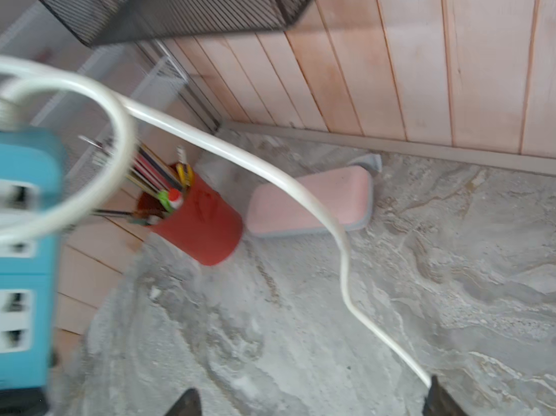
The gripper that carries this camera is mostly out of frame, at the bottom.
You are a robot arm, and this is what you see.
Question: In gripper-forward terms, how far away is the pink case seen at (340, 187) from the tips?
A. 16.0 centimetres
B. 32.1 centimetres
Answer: B

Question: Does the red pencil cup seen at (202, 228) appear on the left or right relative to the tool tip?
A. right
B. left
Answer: B

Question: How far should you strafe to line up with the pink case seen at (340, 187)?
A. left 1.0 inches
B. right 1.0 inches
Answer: B

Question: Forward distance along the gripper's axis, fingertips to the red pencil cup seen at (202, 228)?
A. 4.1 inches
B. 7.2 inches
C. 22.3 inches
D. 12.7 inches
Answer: D

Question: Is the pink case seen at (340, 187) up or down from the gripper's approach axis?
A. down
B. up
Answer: A

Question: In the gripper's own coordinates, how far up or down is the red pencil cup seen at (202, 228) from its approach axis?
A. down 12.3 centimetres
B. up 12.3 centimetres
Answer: A

